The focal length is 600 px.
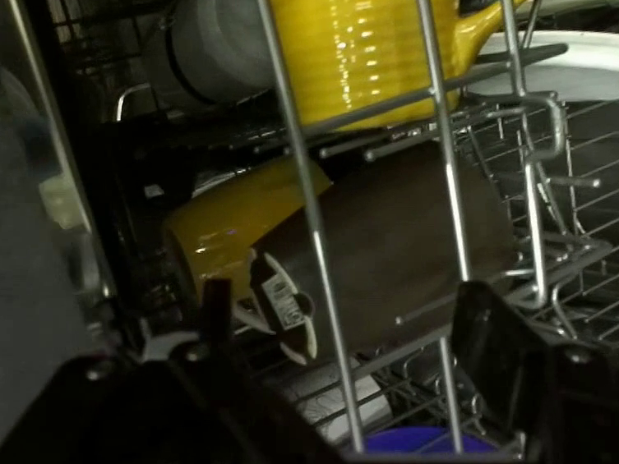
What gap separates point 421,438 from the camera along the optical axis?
0.395 meters

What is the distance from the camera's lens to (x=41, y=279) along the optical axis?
0.132 metres

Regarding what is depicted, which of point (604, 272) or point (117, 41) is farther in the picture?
point (604, 272)

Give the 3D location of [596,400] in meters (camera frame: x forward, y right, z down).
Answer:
(0.106, 0.047, 0.028)

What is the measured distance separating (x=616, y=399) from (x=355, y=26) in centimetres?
16.9

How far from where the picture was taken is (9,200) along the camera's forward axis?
12.7cm

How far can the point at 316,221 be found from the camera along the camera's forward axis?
0.196 meters

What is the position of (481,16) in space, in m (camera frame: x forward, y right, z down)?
(0.256, 0.068, -0.087)

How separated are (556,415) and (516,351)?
0.117 ft

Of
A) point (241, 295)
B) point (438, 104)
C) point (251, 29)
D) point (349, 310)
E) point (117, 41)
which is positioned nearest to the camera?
point (438, 104)

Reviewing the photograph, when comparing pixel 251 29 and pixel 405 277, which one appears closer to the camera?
pixel 405 277

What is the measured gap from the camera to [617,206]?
66.6cm

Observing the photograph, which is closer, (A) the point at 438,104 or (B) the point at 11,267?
(B) the point at 11,267

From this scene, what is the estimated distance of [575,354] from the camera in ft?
0.427

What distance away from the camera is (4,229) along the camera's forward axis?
0.127 m

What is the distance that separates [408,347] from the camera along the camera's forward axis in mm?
227

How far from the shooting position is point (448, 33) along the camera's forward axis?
247mm

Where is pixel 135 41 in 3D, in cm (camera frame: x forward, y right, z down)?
(60.0, -17.7, -19.4)

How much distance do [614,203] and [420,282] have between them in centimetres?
48.4

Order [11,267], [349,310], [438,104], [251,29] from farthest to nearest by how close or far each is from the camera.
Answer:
[251,29]
[349,310]
[438,104]
[11,267]

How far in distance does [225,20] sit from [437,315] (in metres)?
0.199

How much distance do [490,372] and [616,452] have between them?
0.181ft

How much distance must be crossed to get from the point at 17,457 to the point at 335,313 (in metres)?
0.129
